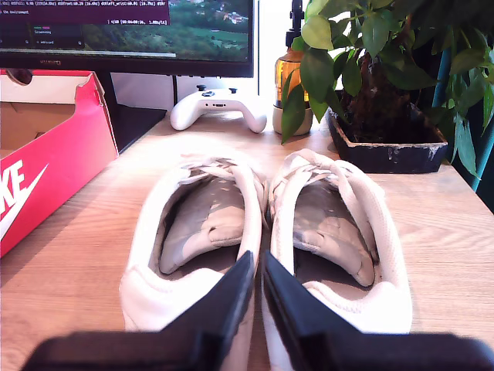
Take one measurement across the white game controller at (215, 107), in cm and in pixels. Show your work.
Physical size: about 14.2 cm
Opposite edges: (175, 107), (263, 109)
Size in pixels = sqrt((263 - 175)^2 + (109 - 107)^2) = 88 px
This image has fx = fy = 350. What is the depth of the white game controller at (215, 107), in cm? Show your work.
Distance = focal length * physical size / size in pixels = 350 * 14.2 / 88 = 56.5 cm
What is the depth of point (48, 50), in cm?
47.0
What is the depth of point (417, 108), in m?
0.509
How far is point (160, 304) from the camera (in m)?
0.178
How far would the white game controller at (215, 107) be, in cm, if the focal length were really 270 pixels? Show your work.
Distance = focal length * physical size / size in pixels = 270 * 14.2 / 88 = 43.6 cm
